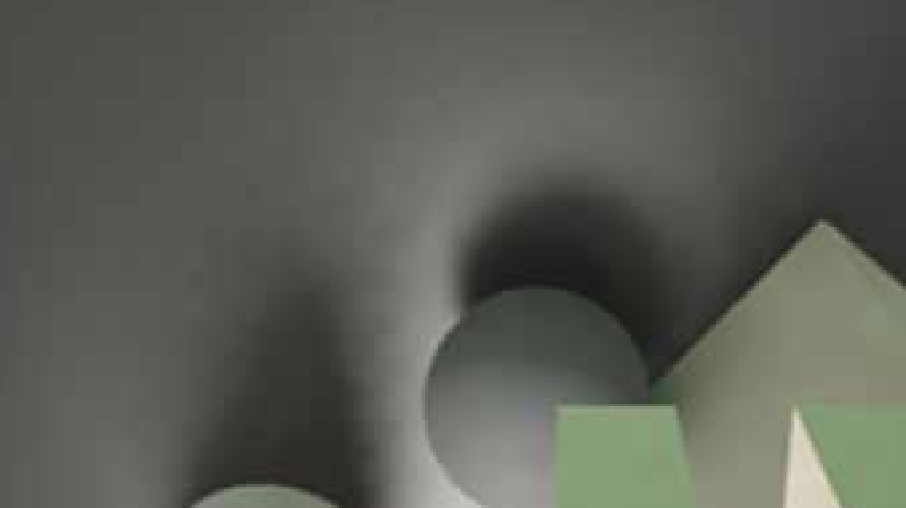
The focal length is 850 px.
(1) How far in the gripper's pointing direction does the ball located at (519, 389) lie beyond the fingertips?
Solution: 0.064 m
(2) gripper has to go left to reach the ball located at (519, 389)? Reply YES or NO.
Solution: YES
